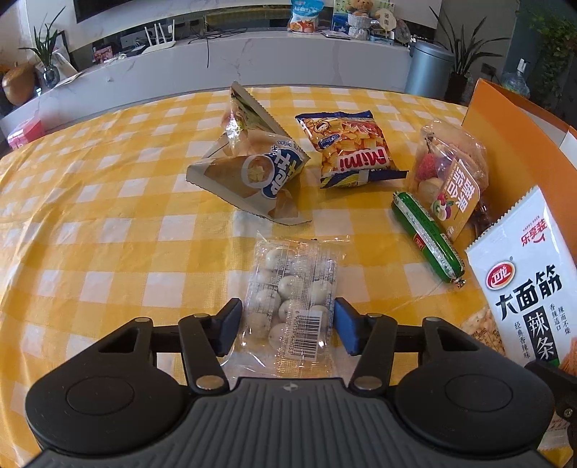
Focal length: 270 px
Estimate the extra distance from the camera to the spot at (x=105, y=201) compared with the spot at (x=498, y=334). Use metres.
Just about 0.094 m.
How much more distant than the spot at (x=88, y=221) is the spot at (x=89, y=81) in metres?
Just about 0.908 m.
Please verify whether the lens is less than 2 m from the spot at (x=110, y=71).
Yes
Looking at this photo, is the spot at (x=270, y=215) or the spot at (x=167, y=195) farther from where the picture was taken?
I'd go with the spot at (x=167, y=195).
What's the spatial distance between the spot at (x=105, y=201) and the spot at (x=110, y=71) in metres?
Looks like 1.593 m.
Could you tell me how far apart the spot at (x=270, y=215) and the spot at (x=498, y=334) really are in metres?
Somewhere around 0.181 m.
